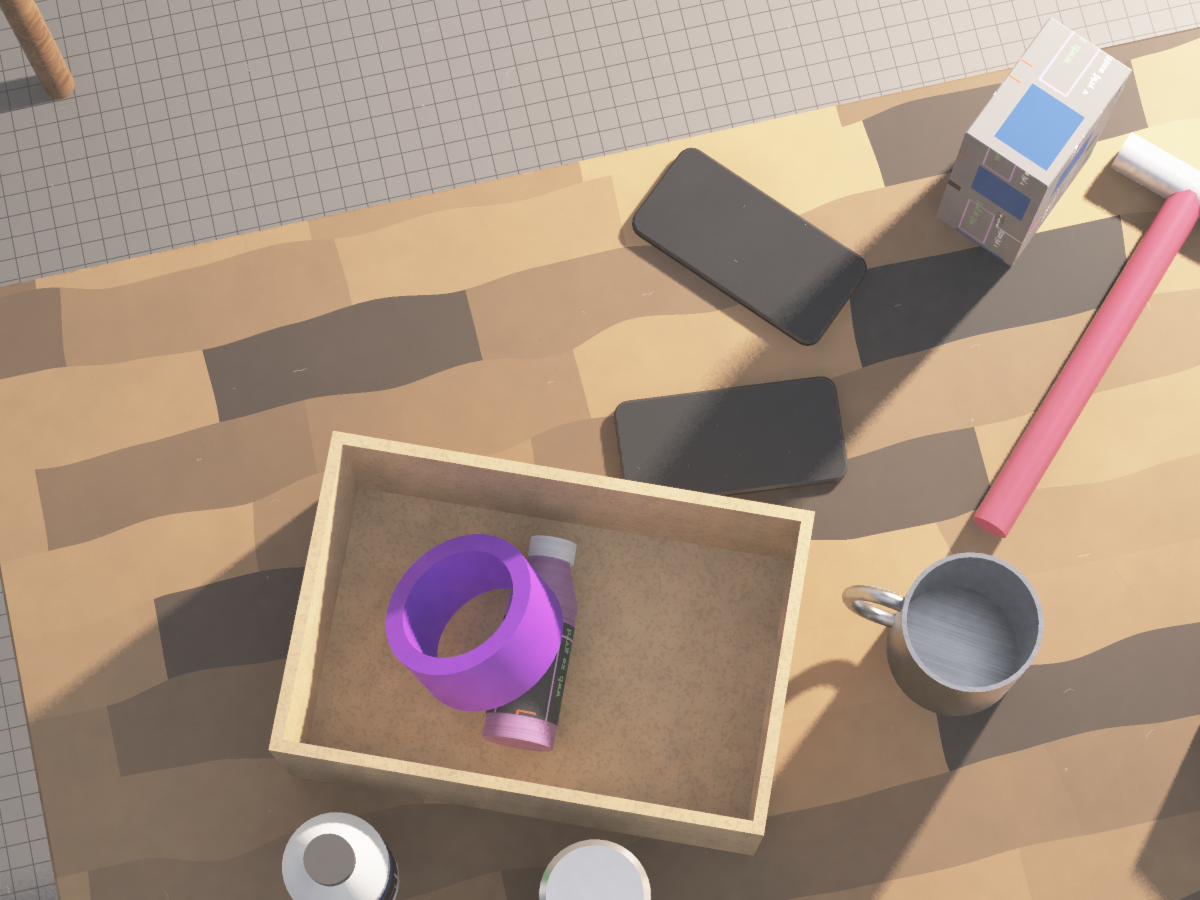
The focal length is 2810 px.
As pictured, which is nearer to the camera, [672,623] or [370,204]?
[672,623]

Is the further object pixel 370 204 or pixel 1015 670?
pixel 370 204

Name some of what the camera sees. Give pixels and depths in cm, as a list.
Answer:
- mug (957, 631): 181.7 cm
- phone (735, 438): 184.4 cm

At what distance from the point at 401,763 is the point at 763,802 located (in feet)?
0.713

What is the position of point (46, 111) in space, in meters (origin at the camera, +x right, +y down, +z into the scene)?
(-0.501, -0.307, 2.548)

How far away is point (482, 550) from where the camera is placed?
1.751 metres

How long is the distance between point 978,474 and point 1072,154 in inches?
9.10

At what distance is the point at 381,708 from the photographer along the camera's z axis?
5.929 ft

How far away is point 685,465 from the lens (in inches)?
72.44

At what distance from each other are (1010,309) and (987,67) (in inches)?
28.85

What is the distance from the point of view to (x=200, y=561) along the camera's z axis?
1834 mm

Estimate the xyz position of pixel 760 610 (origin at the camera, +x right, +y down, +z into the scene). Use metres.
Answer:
(0.104, 0.104, 1.822)

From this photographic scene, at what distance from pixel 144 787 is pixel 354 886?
19.6 centimetres

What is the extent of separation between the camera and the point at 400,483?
1809 millimetres

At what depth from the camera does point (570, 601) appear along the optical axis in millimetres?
1787

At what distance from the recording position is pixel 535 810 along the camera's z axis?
1.752m

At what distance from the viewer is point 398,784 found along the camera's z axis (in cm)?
174.3
